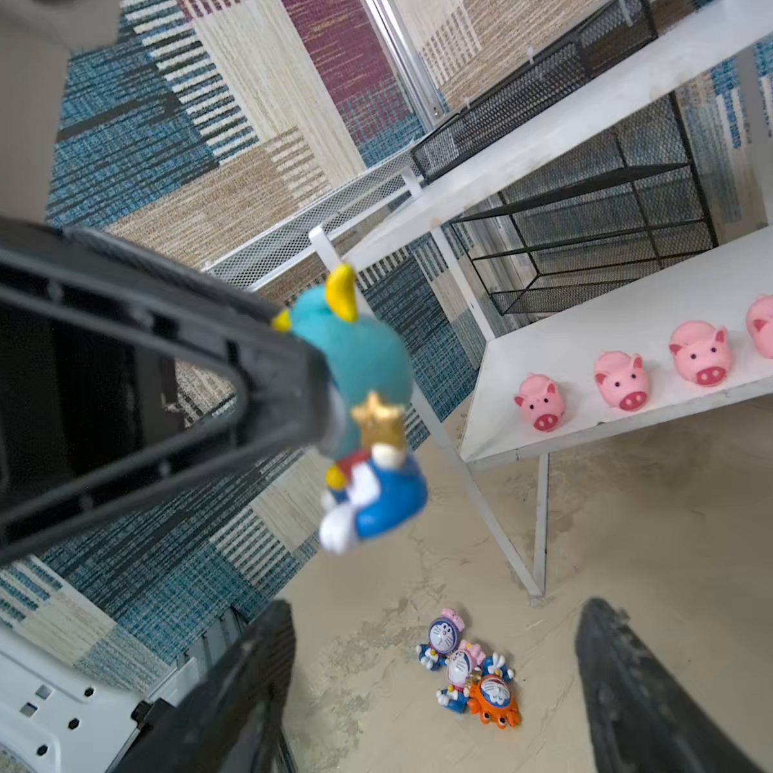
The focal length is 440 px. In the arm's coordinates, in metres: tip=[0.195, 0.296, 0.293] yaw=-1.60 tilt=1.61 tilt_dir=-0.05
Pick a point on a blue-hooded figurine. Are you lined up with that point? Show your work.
Blue-hooded figurine: pixel (376, 484)
Where the gripper would land if lowered straight down: (431, 629)
Error right in the image ≈ 0.008 m, after correcting for the viewing angle (in raw pixels, the point is left of the landing spot)
Error up in the image ≈ 0.001 m
Image right, in the arm's axes = (cos(yaw), sin(yaw)) = (cos(-1.60), sin(-1.60)) = (-0.029, -1.000)
Image up, in the arm's axes = (-sin(yaw), cos(yaw)) = (1.000, -0.029)
Move = error right × image right + error up × image up = 0.008 × (-0.029, -1.000) + 0.001 × (1.000, -0.029) = (0.001, -0.008) m
New position = tip + move = (0.195, 0.296) + (0.001, -0.008) = (0.196, 0.288) m
Distance to move = √(0.001² + (-0.008)²) = 0.008 m
Lined up (within 0.02 m)? 0.008 < 0.02, so yes
